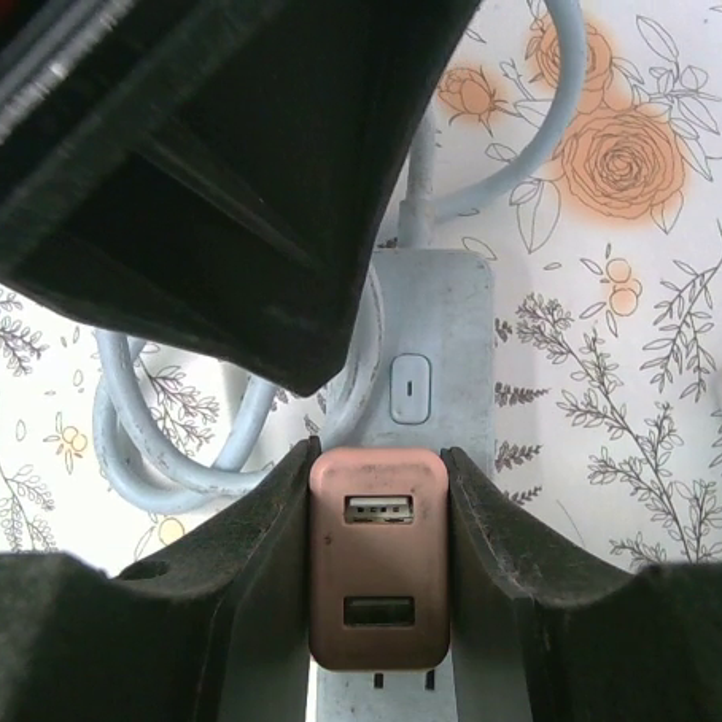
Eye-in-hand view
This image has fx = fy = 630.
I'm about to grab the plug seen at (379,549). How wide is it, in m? 0.024 meters.
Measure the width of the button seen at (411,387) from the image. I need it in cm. 1.0 centimeters.
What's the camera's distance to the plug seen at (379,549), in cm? 11.1 centimeters.
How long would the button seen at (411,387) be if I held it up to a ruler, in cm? 1.8 centimeters.
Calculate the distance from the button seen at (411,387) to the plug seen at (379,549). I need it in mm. 58 millimeters.
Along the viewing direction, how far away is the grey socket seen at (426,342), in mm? 163 millimeters.
